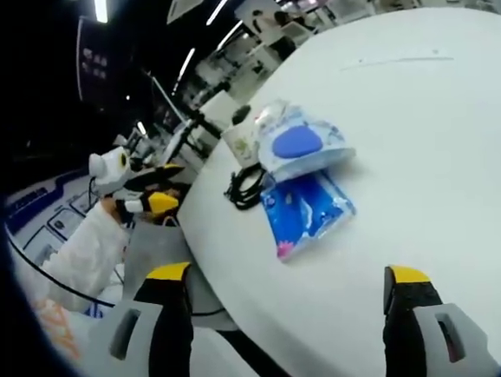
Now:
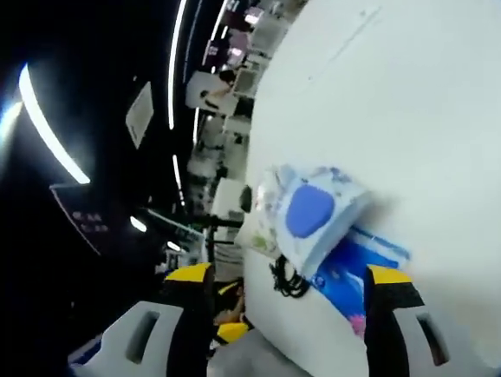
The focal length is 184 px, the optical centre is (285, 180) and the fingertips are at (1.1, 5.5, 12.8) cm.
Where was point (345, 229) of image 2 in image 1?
[318, 166]
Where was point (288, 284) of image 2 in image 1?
[239, 194]
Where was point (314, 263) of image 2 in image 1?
[278, 178]
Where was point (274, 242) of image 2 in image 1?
[252, 152]
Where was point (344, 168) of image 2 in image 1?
[343, 132]
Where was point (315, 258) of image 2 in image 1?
[282, 173]
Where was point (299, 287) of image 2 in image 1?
[247, 201]
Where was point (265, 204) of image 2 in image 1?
[263, 123]
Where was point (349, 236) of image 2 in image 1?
[316, 176]
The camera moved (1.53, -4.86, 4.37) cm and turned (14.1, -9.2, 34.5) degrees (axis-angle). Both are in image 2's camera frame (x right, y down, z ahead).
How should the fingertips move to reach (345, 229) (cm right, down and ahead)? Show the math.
Match in image 1: (318, 166)
Lens distortion: too large to triangulate
Depth by eye: about 16.5 cm
Right of the camera: about 5.8 cm
Down from the camera: about 4.8 cm
From the fingertips = (right, down, depth) - fingertips = (5.8, 4.8, 16.5) - (1.1, 5.5, 12.8) = (4.7, -0.7, 3.7) cm
Between the fingers? no
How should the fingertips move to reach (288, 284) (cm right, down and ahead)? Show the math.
Match in image 1: (239, 194)
Lens distortion: too large to triangulate
Depth by eye: about 29.4 cm
Right of the camera: about 0.6 cm
Down from the camera: about 18.9 cm
From the fingertips = (right, down, depth) - fingertips = (0.6, 18.9, 29.4) - (1.1, 5.5, 12.8) = (-0.5, 13.4, 16.6) cm
Between the fingers? no
